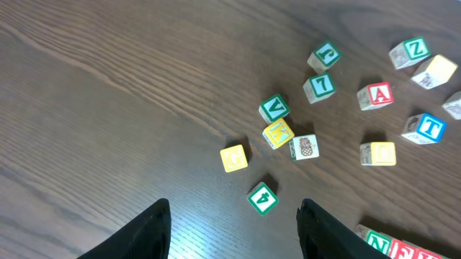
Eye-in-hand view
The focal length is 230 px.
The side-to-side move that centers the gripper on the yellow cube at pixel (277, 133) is six centimetres to the right.
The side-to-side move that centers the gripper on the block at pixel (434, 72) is twenty-seven centimetres to the right.
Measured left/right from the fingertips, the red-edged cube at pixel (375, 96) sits nineteen centimetres to the right.
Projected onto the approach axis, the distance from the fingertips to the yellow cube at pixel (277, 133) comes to twenty centimetres.
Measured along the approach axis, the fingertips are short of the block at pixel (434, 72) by twenty-four centimetres.
